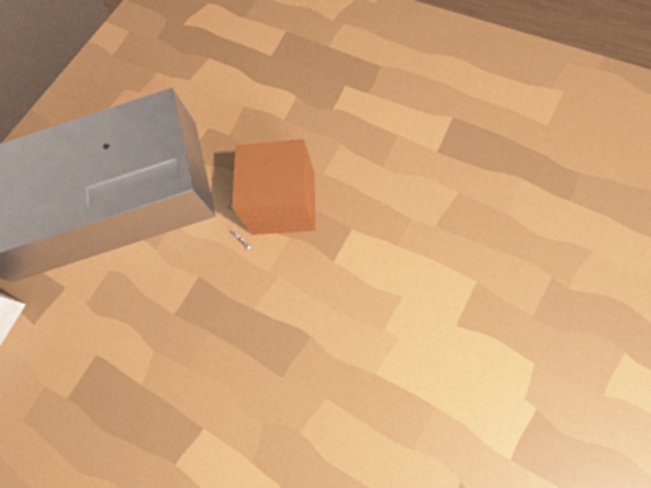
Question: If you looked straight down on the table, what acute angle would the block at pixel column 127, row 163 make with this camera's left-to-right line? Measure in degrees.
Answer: 16

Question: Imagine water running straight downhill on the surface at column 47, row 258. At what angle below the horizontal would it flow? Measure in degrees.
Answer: 90

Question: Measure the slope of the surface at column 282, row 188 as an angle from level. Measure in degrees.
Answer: 0

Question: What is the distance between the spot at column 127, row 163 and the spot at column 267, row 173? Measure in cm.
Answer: 13.6

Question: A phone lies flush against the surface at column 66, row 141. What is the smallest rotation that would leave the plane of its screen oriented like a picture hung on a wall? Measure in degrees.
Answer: 90

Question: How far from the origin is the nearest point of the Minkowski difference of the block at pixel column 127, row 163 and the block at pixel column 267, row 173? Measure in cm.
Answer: 3.8

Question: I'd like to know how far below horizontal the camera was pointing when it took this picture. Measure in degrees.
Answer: 68

